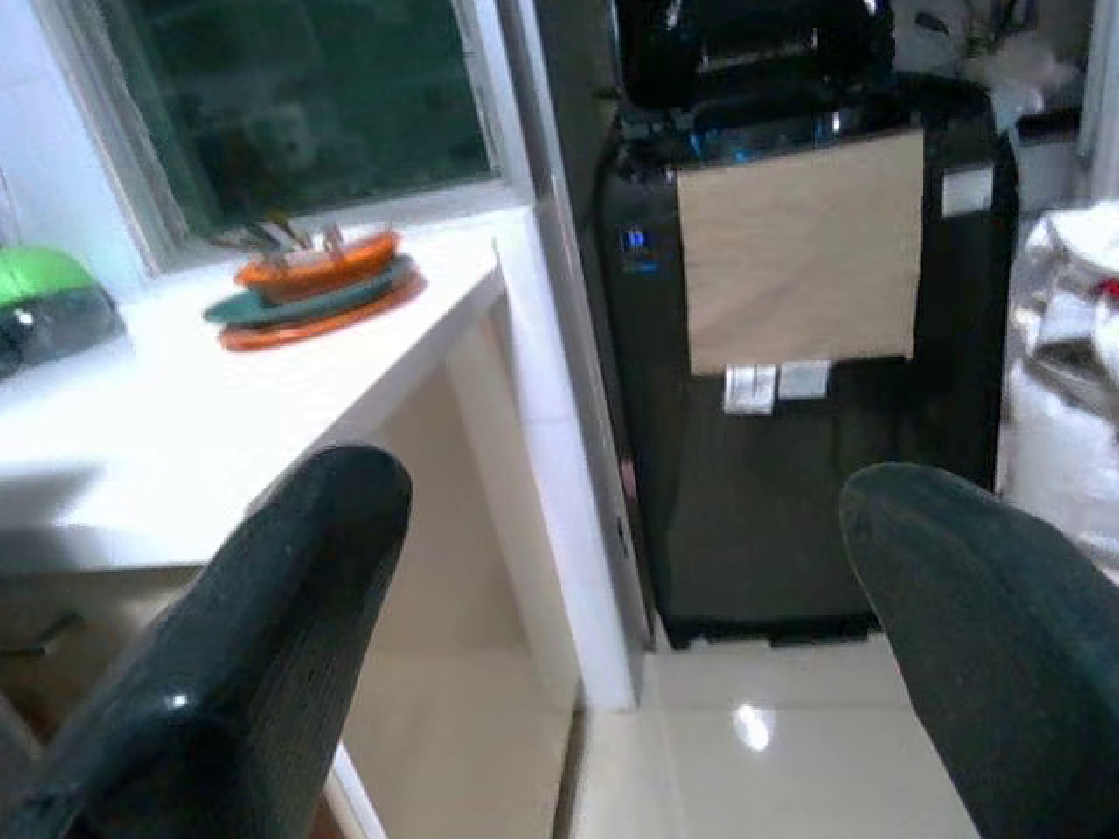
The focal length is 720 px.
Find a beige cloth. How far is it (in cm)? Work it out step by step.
Position in the image: (801, 247)
Opposite edges: (684, 266), (922, 242)
Span in pixels = sqrt((922 - 684)^2 + (266 - 242)^2) = 239 px
Actual span ≈ 30.4 cm
Distance from the camera = focal length * actual span / span in pixels = 720 * 30.4 / 239 = 91.6 cm
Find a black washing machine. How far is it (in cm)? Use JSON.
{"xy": [798, 350], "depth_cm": 99.9}
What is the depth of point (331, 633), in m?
0.075
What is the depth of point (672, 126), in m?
1.014
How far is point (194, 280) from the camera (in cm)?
93.4
